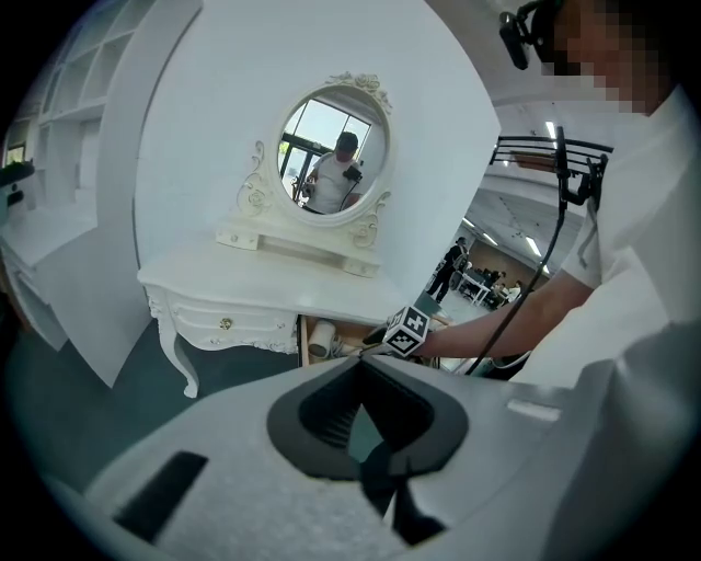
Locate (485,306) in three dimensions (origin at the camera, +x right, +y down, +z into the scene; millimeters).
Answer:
(4711, 958, 4938)

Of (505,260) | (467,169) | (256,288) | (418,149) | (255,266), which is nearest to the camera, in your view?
(256,288)

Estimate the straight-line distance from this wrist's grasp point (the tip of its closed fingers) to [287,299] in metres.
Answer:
0.409

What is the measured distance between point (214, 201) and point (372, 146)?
75.3 centimetres

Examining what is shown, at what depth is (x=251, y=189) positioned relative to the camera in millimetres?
575

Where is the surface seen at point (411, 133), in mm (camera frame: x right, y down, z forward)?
(278, -706, 617)

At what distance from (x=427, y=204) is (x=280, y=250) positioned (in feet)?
2.707

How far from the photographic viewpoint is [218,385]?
69.6 cm

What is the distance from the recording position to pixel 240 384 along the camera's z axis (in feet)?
2.537

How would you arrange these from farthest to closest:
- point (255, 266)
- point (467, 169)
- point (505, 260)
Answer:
point (505, 260) > point (467, 169) > point (255, 266)

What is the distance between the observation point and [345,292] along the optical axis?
63.0cm

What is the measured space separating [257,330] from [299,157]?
2.307 ft

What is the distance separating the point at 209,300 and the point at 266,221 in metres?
0.443

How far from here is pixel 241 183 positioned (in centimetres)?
55.2

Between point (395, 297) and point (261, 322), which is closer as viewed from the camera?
point (261, 322)

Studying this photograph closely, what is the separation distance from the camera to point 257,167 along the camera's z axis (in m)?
0.540

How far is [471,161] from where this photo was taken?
2.509ft

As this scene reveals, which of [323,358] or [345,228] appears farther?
[345,228]

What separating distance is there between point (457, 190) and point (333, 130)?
78.8cm

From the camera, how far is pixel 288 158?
23.01 inches

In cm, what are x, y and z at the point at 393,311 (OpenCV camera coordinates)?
(16.1, 13.0, 64.6)

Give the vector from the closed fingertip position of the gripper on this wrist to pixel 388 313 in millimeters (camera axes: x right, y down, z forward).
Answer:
(125, 79, 508)

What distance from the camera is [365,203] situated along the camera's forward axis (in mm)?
743

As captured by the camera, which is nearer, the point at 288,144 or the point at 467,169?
the point at 288,144

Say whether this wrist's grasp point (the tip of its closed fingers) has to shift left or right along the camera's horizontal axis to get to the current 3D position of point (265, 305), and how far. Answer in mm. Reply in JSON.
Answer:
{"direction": "left", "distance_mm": 250}

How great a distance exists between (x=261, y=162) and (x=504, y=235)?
19.298 ft

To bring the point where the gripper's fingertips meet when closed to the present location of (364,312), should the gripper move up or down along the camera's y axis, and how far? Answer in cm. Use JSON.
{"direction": "down", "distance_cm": 6.3}
